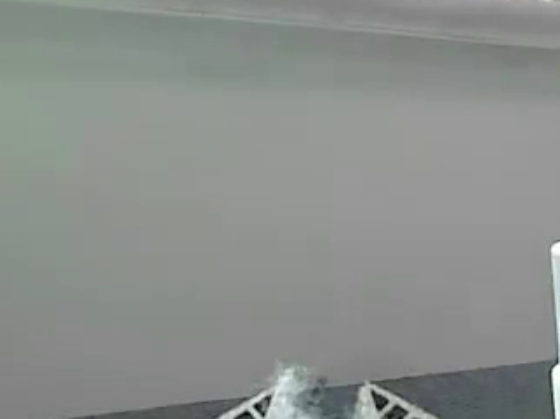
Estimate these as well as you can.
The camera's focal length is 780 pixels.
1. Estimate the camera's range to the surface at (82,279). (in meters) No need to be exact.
0.47 m
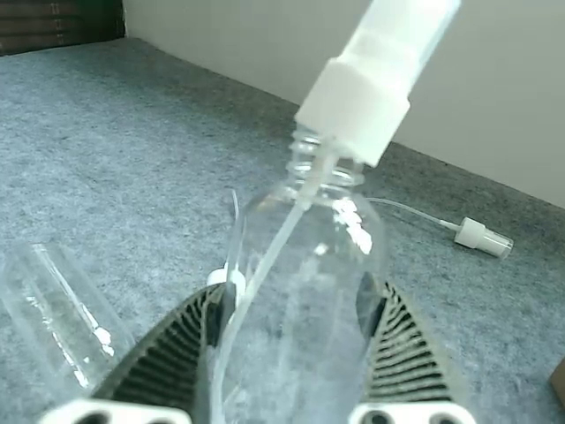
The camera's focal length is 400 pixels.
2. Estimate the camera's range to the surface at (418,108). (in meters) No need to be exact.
0.46 m
